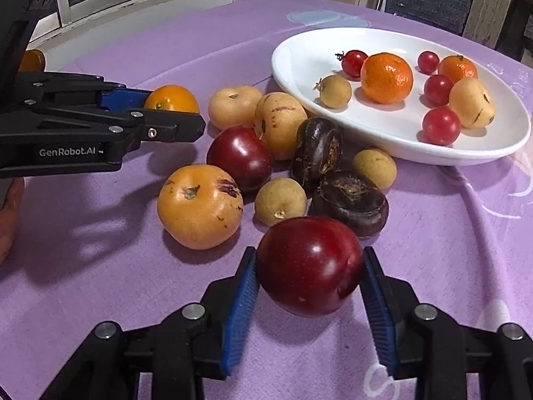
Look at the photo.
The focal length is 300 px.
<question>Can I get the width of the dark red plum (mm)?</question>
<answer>40 mm</answer>
